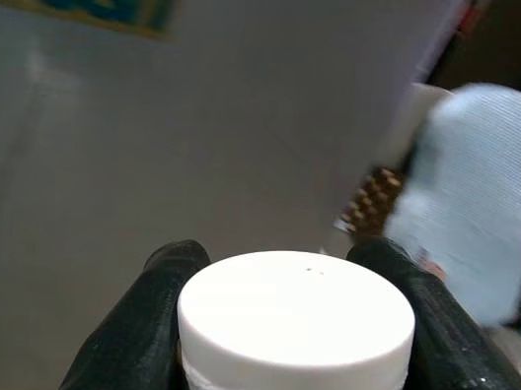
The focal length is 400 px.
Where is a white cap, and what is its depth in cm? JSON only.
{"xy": [295, 326], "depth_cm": 5.8}
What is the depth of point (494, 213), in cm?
71.5
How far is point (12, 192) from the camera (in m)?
0.259
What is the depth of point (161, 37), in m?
0.230
